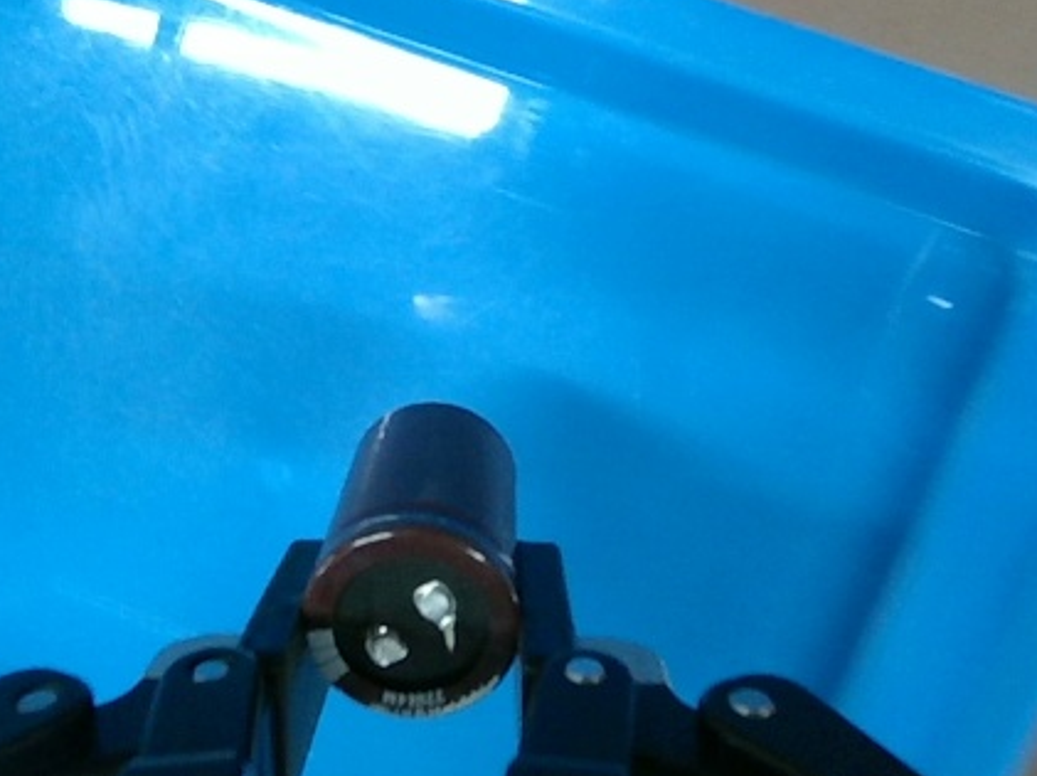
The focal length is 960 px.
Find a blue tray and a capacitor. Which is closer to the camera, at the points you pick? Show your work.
Blue tray: at (131, 156), depth ≈ 22.3 cm
Capacitor: at (410, 604), depth ≈ 13.0 cm
Compare the depths: 13.0 < 22.3
Closer to the camera: capacitor
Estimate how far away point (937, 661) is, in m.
0.199
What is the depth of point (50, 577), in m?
0.242
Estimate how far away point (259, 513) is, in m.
0.231
